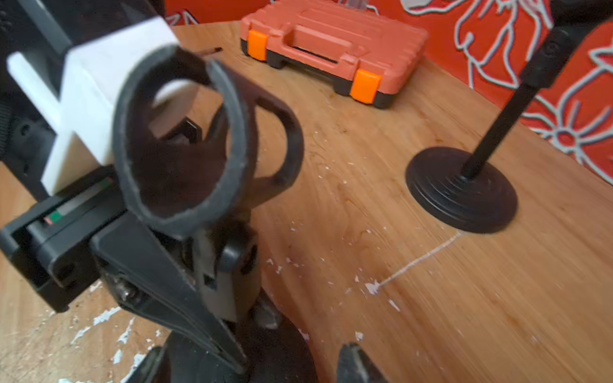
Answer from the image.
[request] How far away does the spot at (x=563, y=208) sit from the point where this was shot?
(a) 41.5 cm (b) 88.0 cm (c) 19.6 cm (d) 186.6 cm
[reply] a
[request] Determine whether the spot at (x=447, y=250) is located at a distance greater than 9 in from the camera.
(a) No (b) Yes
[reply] b
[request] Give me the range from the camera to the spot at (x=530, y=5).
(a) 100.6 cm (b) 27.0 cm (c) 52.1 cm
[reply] c
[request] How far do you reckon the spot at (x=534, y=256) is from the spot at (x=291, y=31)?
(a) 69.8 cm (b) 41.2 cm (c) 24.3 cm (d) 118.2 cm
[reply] b
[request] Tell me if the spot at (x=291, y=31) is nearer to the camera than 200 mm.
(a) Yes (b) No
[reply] b
